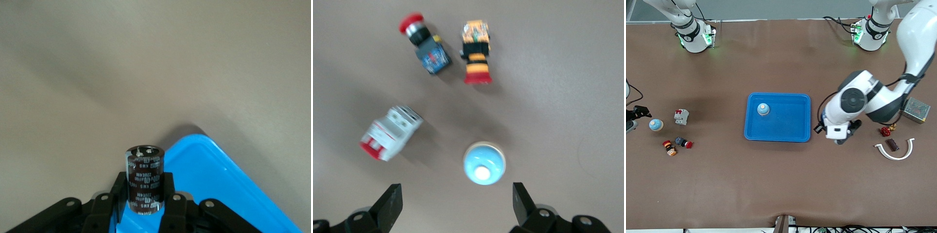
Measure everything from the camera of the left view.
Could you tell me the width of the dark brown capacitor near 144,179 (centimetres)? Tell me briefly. The dark brown capacitor near 144,179 measures 2.7 centimetres across.
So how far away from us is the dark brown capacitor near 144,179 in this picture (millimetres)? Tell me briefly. The depth of the dark brown capacitor near 144,179 is 136 millimetres.
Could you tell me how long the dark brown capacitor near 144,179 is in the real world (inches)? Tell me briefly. A ruler laid along the dark brown capacitor near 144,179 would read about 2.1 inches.
